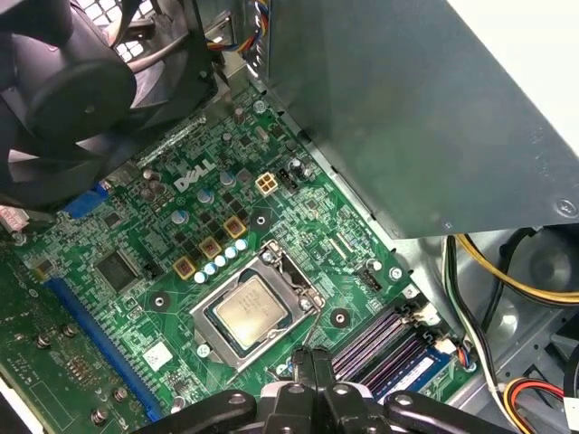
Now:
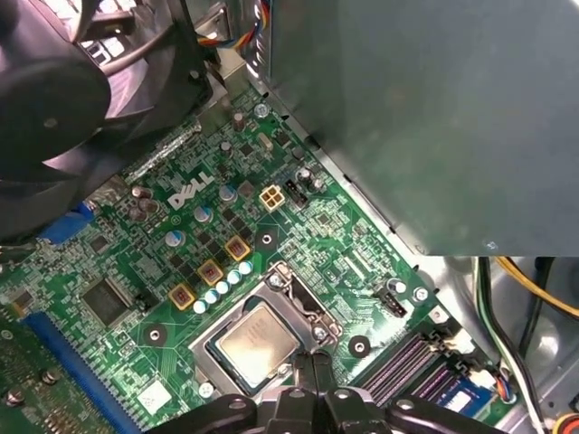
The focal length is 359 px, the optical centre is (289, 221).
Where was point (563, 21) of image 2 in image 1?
[471, 47]
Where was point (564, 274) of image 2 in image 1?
[525, 261]
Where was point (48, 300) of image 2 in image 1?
[66, 268]
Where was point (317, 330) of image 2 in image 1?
[303, 302]
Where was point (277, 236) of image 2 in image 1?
[270, 218]
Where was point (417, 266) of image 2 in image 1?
[394, 249]
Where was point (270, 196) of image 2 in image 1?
[265, 182]
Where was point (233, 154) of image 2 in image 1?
[233, 144]
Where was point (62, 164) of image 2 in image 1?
[90, 145]
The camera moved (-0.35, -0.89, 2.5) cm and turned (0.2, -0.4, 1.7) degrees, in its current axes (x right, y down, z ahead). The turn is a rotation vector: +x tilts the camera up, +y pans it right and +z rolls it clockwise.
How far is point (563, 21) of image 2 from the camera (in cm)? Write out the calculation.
Same point in image 1: (471, 47)
Lens distortion: small
Without the rotation = (471, 47) rotated by (-0.2, 0.4, -1.7) degrees = (469, 43)
Shift in x = 469 - 563 = -94 px
Pixels from centre = 469 - 289 = 180 px
Depth = (focal length * move right - pixels from centre * move ahead) / shift = (359 * (-0.35) - 180 * 2.5) / (-94) = (-125.65 - 450) / (-94) = -575.65 / (-94) = 6.1 cm
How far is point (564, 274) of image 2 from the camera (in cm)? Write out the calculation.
Same point in image 1: (525, 261)
Lens distortion: small
Without the rotation = (525, 261) rotated by (-0.2, 0.4, -1.7) degrees = (530, 255)
Shift in x = 530 - 564 = -34 px
Pixels from centre = 530 - 289 = 241 px
Depth = (focal length * move right - pixels from centre * move ahead) / shift = (359 * (-0.35) - 241 * 2.5) / (-34) = (-125.65 - 602.5) / (-34) = -728.15 / (-34) = 21.4 cm
